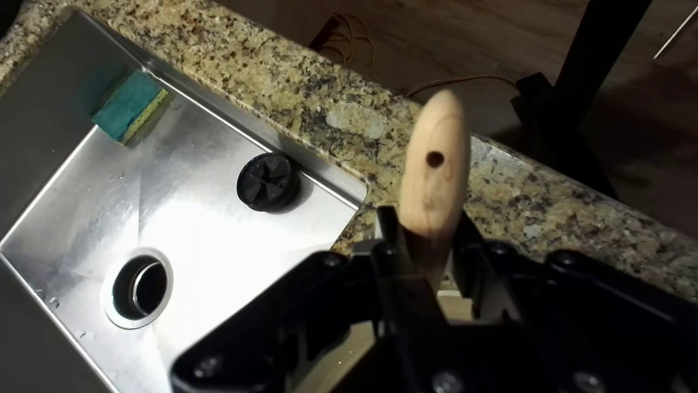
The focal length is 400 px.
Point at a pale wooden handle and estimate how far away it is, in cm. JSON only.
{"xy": [437, 157], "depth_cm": 13.6}
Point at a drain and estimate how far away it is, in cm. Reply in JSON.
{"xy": [134, 299], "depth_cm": 57.6}
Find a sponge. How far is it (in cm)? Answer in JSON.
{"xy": [129, 107], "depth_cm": 63.8}
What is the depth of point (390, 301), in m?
0.097
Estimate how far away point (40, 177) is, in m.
0.638
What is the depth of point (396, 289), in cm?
10.1
